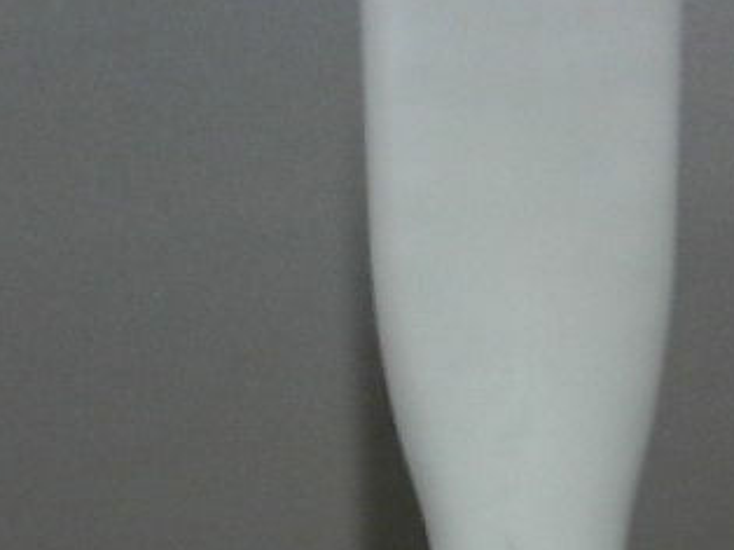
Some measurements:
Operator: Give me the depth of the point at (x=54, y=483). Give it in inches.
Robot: approx. 10.1 inches
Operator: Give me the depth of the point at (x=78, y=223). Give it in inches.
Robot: approx. 10.3 inches
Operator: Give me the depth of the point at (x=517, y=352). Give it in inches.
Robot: approx. 5.0 inches
